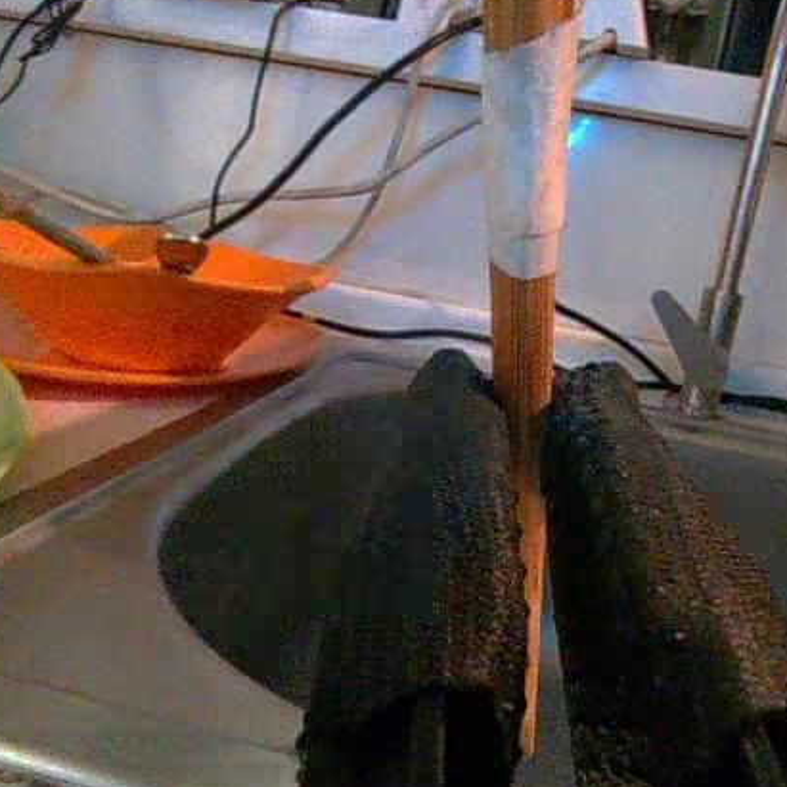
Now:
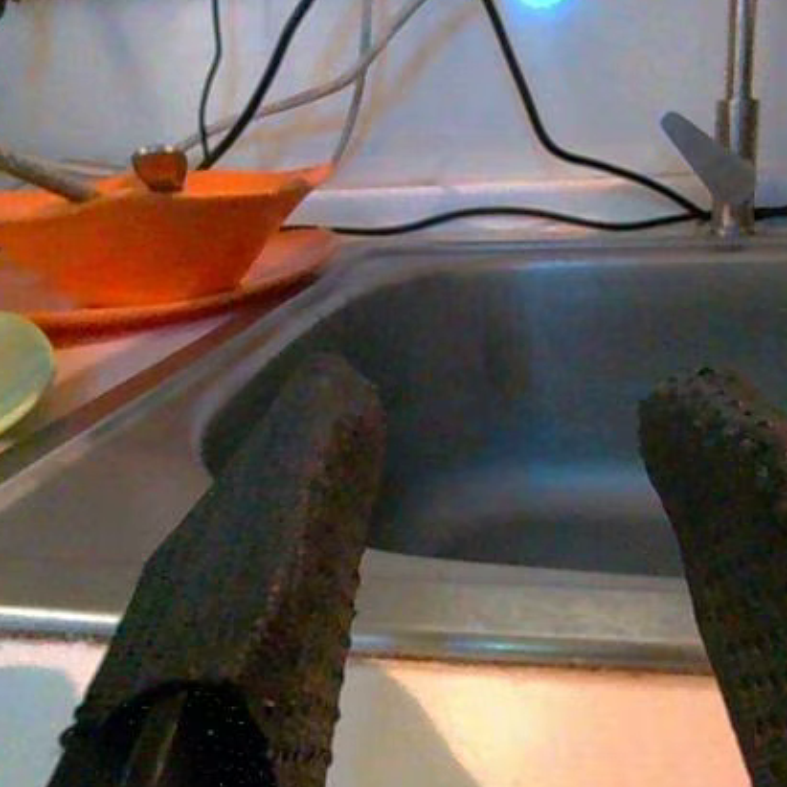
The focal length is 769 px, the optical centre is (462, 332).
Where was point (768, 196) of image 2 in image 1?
[737, 383]
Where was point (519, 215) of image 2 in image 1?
hidden
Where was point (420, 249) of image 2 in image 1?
[398, 362]
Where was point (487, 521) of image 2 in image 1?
hidden
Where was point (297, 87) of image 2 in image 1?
[317, 180]
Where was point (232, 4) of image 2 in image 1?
[274, 88]
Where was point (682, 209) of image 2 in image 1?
[654, 377]
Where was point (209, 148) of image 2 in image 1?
[217, 217]
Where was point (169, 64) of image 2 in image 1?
[198, 128]
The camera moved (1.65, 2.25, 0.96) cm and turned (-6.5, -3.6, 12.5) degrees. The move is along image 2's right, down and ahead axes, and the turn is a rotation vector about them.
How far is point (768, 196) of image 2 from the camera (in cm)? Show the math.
Match in image 1: (737, 383)
Lens distortion: small
Without the rotation = (737, 383) rotated by (6.5, 3.6, -12.5) degrees = (789, 229)
Shift in y = 229 − 196 = 33 px
Pixels from centre = 229 − 332 = -103 px
Depth = (focal length × move down − pixels from centre × move ahead) ÷ shift = (769 × 2.25 − (-103) × 0.96) ÷ 33 = (1730.25 − (-98.88)) ÷ 33 = 1829.13 ÷ 33 = 55.4 cm
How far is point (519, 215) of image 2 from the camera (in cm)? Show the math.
Match in image 1: hidden, so can't triangulate
Depth by eye ≈ 56.7 cm
